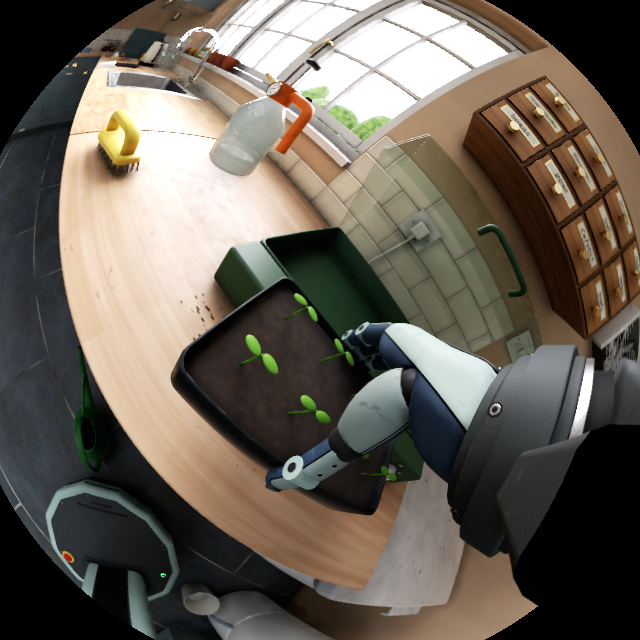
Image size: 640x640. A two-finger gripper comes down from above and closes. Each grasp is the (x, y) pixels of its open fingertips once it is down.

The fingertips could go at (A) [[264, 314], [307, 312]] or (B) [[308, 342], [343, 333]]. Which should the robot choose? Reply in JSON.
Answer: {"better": "A", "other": "finger_hits_object"}

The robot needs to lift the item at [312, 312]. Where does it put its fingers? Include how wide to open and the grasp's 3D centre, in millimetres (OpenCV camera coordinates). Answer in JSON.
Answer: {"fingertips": [[267, 320], [307, 315]], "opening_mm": 38, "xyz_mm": [-21, -1, 147]}

